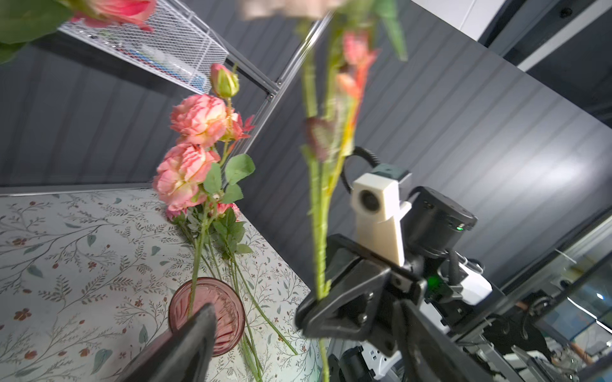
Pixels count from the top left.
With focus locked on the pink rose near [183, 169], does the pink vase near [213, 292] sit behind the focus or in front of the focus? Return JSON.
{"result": "behind the focus"}

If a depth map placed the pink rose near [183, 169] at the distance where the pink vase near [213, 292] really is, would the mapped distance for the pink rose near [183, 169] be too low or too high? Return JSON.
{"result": "too high"}

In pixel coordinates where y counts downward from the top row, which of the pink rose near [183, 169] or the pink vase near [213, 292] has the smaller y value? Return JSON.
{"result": "the pink rose"}

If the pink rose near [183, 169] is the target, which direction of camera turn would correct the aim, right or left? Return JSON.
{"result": "left"}

